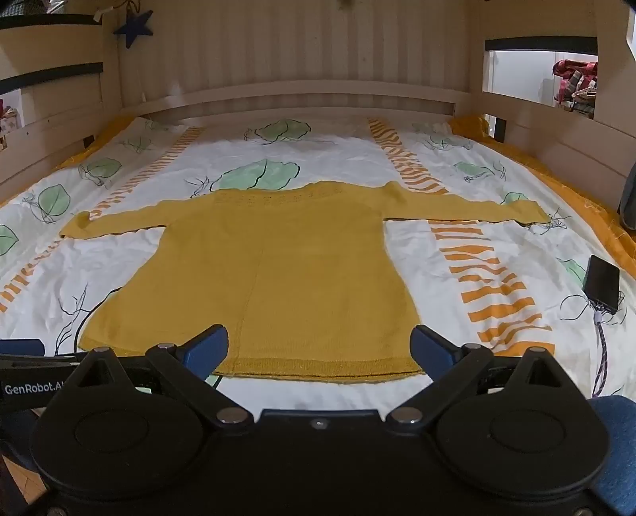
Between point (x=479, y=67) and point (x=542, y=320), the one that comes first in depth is point (x=542, y=320).
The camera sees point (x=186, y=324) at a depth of 32 cm.
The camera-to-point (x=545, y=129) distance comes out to 74 cm.
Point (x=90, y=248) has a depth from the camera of 47 cm.
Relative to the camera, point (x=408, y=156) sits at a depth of 89 cm.
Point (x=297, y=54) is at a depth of 117 cm.
